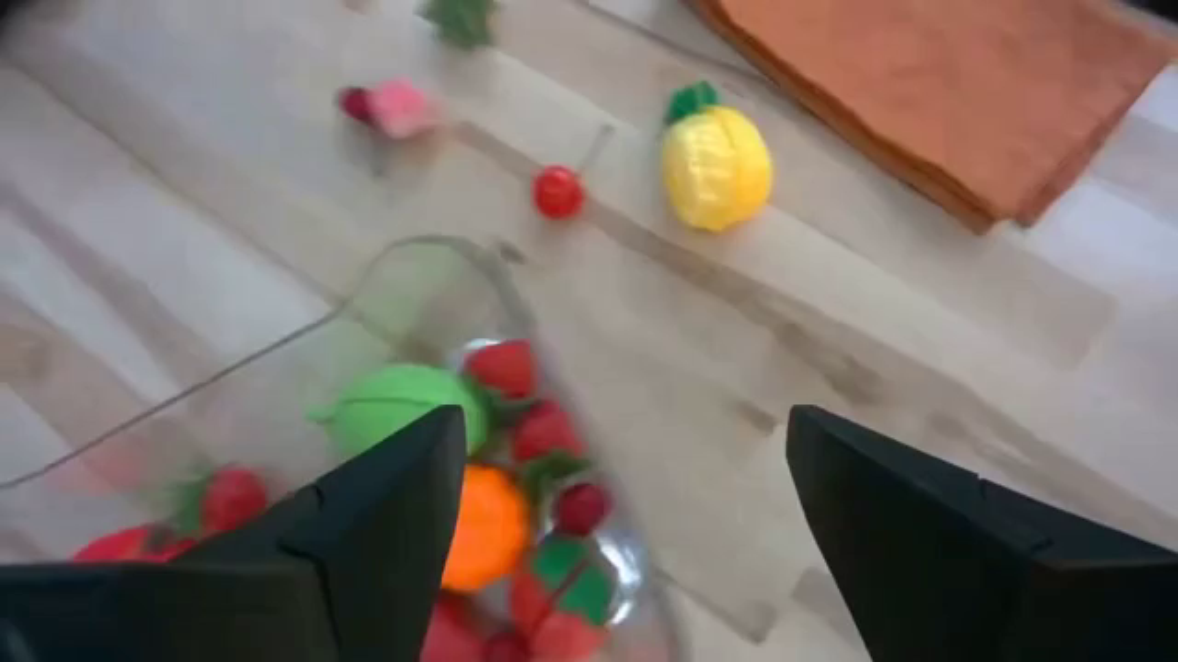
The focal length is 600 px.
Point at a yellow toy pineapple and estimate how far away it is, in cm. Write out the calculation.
Pixel: (718, 166)
Edge pixels: (663, 176), (759, 135)
Span in the image = √((759 - 663)² + (176 - 135)²) = 104 px
Real span ≈ 4.6 cm
Depth = focal length · real span / span in the image = 600 · 4.6 / 104 = 26.5 cm
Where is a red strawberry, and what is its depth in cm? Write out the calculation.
Pixel: (501, 365)
Edge pixels: (464, 369), (534, 369)
Span in the image = 534 - 464 = 70 px
Real span ≈ 3.1 cm
Depth = focal length · real span / span in the image = 600 · 3.1 / 70 = 26.6 cm
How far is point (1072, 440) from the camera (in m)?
0.261
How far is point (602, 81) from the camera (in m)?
0.325
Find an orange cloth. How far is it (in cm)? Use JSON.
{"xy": [980, 91], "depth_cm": 28.5}
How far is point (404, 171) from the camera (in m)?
0.327
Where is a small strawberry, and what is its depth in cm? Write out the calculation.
Pixel: (582, 504)
Edge pixels: (554, 510), (610, 510)
Span in the image = 610 - 554 = 56 px
Real span ≈ 2.4 cm
Depth = focal length · real span / span in the image = 600 · 2.4 / 56 = 25.7 cm
